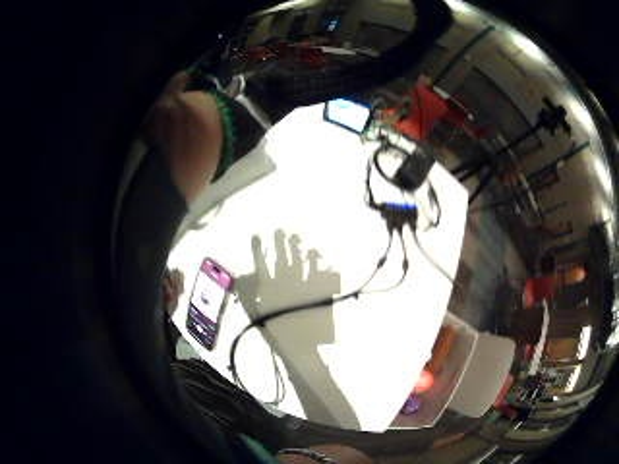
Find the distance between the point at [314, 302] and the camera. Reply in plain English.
Approximately 22.7 centimetres.
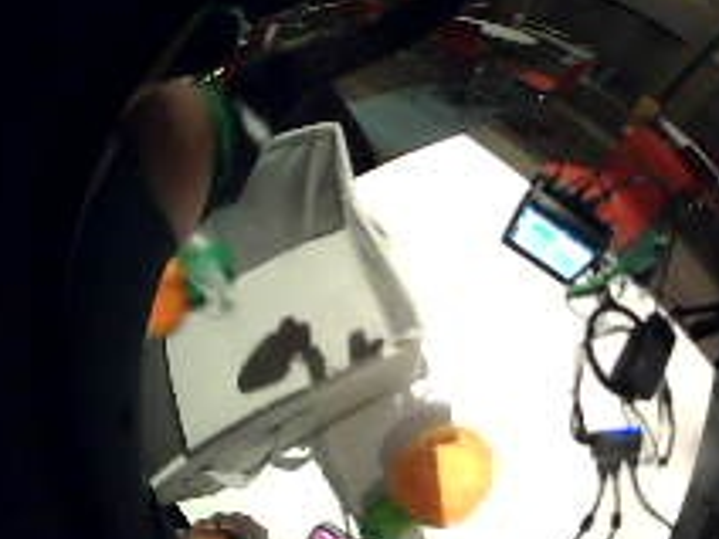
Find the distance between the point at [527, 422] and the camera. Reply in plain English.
Approximately 22.9 centimetres.
